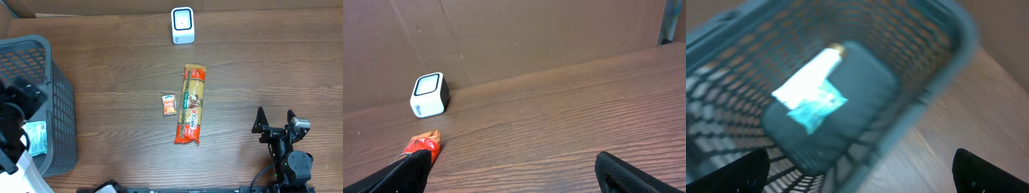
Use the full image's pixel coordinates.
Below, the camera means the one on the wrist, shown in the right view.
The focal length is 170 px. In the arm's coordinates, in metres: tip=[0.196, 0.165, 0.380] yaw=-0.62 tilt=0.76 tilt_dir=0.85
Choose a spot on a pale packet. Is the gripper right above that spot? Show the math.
Pale packet: at (818, 107)
Where the gripper would land: (843, 152)
Gap right in the image ≈ -0.072 m
Gap up in the image ≈ 0.117 m
Image right, in the arm's axes = (cos(yaw), sin(yaw)) = (cos(-0.62), sin(-0.62)) = (0.814, -0.581)
Image up, in the arm's axes = (-sin(yaw), cos(yaw)) = (0.581, 0.814)
Move = gap right × image right + gap up × image up = -0.072 × (0.814, -0.581) + 0.117 × (0.581, 0.814) = (0.009, 0.137) m
New position = tip + move = (0.196, 0.165) + (0.009, 0.137) = (0.205, 0.302) m
Distance to move = √(0.009² + 0.137²) = 0.137 m
Lined up (within 0.02 m)? 0.137 ≥ 0.02, so no
